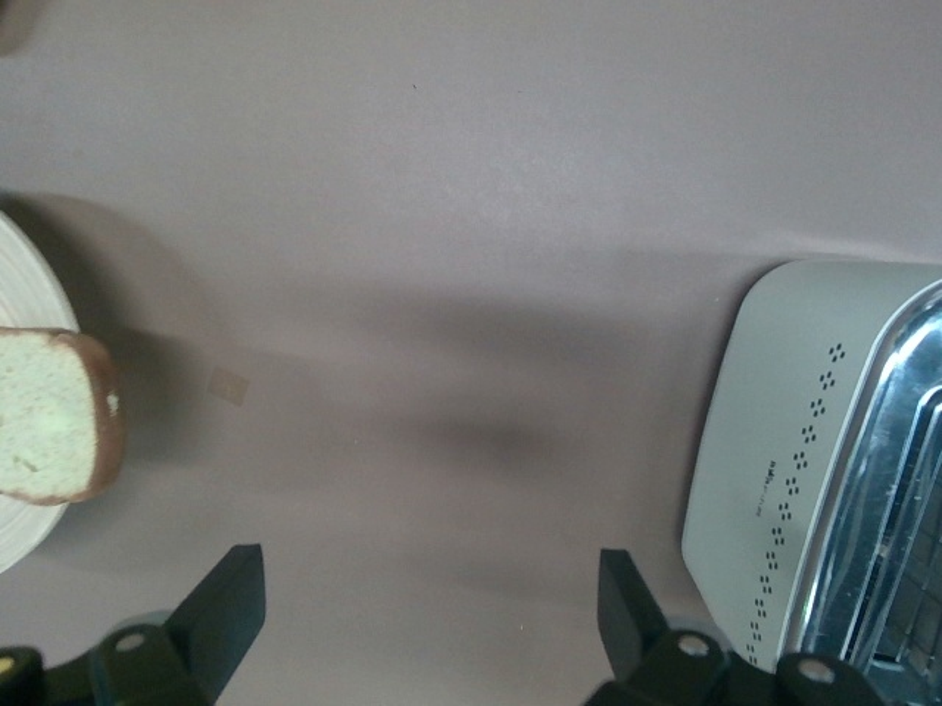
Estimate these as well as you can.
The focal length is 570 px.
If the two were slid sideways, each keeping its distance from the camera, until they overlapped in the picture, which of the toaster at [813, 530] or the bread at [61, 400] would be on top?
the toaster
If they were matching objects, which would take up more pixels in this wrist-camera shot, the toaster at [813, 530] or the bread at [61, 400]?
the toaster
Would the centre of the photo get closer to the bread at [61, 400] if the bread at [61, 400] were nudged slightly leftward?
no
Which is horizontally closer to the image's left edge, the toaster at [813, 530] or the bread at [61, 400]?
the bread
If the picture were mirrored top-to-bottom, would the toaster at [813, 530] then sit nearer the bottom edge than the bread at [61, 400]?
no
